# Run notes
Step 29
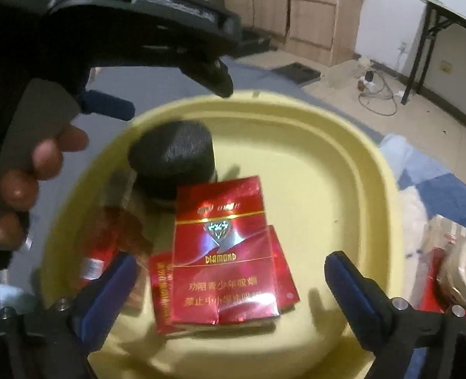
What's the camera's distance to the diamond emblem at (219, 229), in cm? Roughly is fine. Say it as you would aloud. thirteen centimetres
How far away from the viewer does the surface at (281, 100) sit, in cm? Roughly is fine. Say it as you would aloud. twenty centimetres
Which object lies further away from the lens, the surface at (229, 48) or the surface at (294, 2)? the surface at (294, 2)
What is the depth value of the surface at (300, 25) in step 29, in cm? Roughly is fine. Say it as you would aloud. one hundred twenty-nine centimetres
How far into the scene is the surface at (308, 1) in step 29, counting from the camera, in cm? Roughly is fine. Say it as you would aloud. one hundred twelve centimetres
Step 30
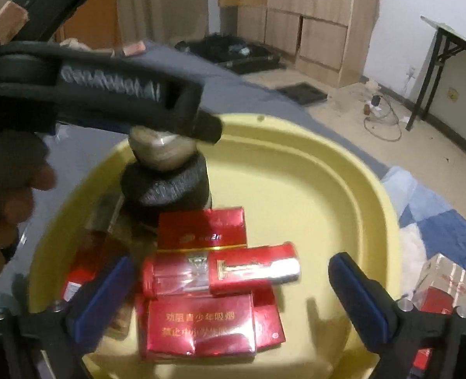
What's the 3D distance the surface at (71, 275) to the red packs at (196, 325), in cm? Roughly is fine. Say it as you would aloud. eight centimetres
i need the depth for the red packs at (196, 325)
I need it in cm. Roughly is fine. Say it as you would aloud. eleven centimetres
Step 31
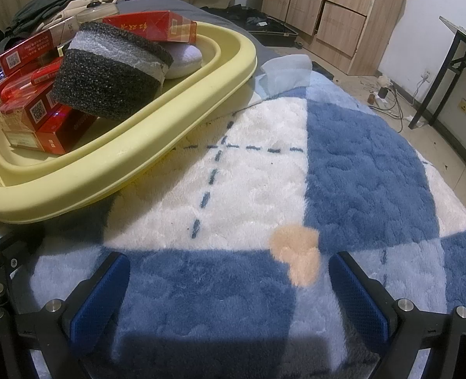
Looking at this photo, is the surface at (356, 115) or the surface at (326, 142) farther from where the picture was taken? the surface at (356, 115)
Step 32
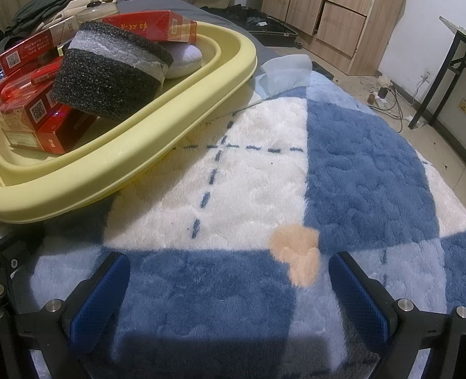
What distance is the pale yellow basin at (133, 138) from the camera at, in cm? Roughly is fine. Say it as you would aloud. ten centimetres
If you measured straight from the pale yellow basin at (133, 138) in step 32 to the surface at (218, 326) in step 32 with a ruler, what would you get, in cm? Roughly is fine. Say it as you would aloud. nine centimetres
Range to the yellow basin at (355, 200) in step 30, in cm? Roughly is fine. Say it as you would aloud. seventeen centimetres
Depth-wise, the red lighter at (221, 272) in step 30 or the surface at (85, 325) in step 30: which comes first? the surface at (85, 325) in step 30
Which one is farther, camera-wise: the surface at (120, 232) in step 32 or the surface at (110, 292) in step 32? the surface at (120, 232) in step 32
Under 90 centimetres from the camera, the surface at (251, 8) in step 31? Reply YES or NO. NO
